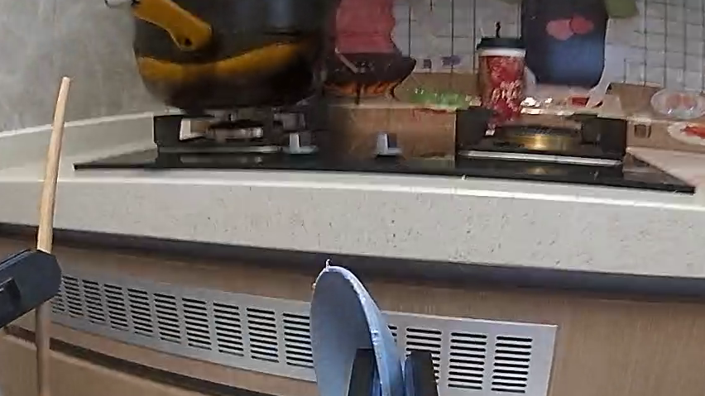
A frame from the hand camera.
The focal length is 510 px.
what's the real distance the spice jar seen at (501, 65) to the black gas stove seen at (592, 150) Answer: They're about 30.2 cm apart.
